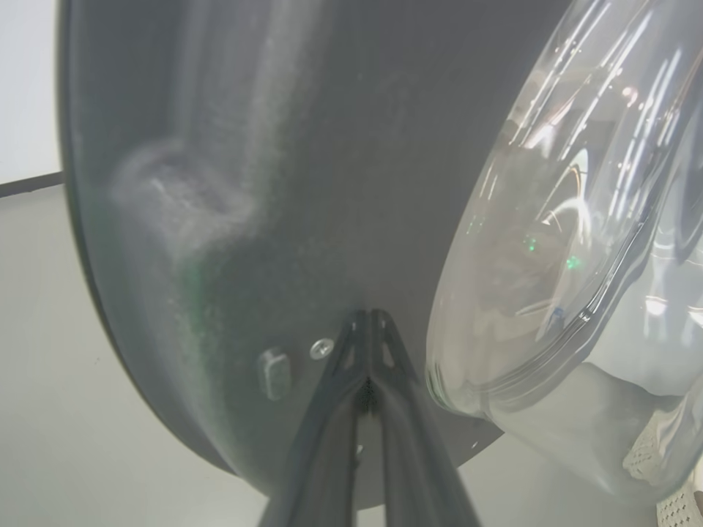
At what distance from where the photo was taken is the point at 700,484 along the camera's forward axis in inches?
13.96

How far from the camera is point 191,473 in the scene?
1.791ft

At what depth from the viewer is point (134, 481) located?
532 mm

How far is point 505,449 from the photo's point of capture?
527mm

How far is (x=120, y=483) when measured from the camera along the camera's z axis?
0.53 m
